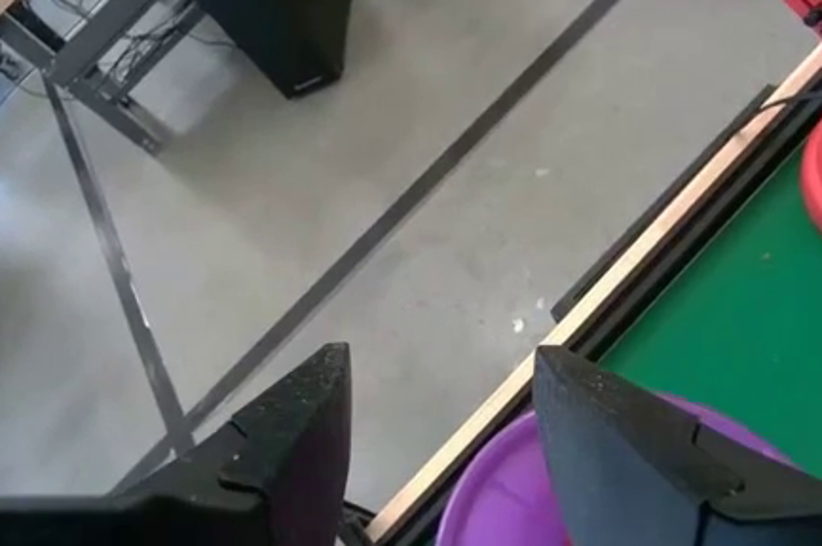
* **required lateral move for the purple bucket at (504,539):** Right.
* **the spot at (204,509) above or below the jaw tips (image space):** Below.
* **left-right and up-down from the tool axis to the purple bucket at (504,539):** Right 4.8 cm, then down 18.5 cm.
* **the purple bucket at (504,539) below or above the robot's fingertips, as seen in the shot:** Below.
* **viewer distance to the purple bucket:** 31.4 cm.
